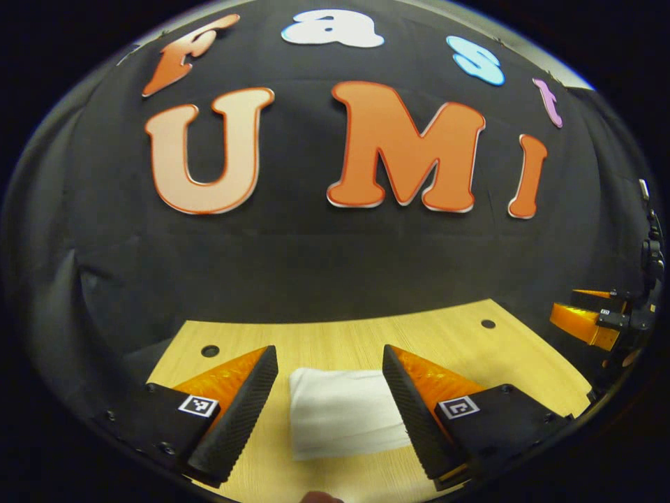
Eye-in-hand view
The distance between the lens and pixel (264, 224) is 18.7 inches.
From the lens, pixel (315, 330) is about 24.4 inches away.
Seen from the camera, pixel (508, 256) lies at a depth of 21.8 inches.
The distance from the camera to pixel (396, 327) is 24.4 inches.
The distance from the camera to pixel (242, 181) is 16.6 inches.
The photo places pixel (341, 90) at a depth of 13.3 inches.
Pixel (428, 137) has a depth from the camera of 15.2 inches.
The distance separating pixel (396, 327) and pixel (428, 137) is roughly 22.9 inches.
